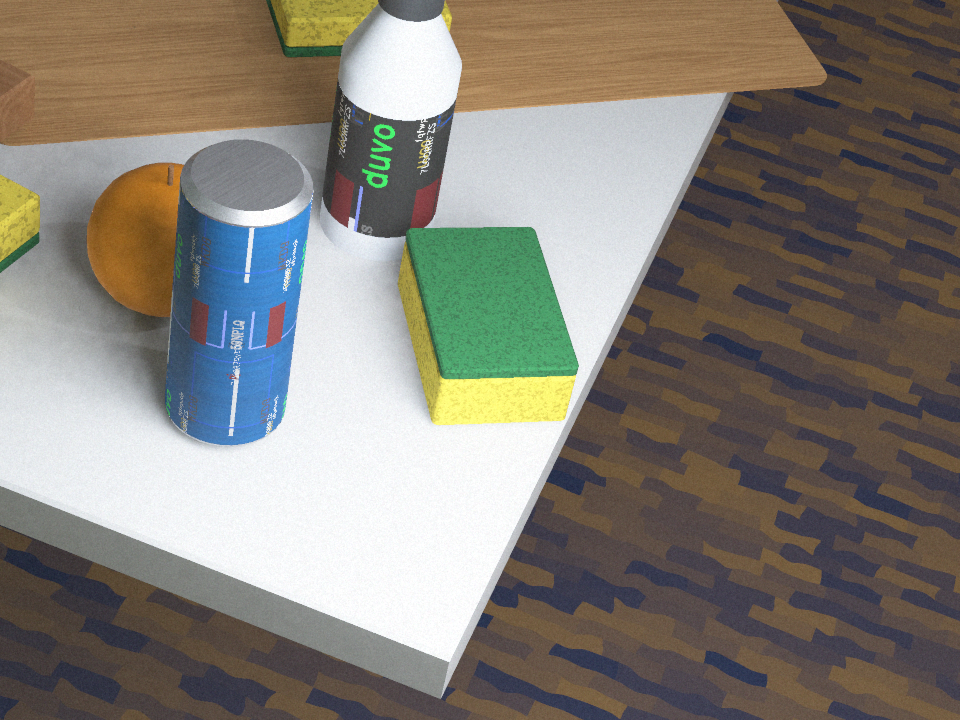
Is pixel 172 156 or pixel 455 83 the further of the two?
pixel 172 156

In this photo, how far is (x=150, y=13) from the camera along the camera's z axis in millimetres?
1111

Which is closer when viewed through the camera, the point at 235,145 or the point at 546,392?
the point at 235,145

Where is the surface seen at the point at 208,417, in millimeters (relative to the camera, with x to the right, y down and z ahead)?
(-116, 25, 875)

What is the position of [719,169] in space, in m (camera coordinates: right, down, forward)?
(0.258, -0.205, 2.206)

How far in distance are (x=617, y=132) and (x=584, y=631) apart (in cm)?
70.8

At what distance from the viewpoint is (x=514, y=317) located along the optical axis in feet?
3.043

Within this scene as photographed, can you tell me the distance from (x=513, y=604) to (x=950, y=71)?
3.355 feet

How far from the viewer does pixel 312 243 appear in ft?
3.272

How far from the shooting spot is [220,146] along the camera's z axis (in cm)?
82.7

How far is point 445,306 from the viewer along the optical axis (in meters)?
0.926

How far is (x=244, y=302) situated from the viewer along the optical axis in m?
0.829

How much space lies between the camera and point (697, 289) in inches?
80.97

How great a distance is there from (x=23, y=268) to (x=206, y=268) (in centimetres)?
16.9

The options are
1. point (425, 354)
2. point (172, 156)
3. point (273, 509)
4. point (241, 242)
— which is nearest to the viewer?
point (241, 242)

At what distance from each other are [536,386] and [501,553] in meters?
0.082

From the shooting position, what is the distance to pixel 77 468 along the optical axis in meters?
0.870
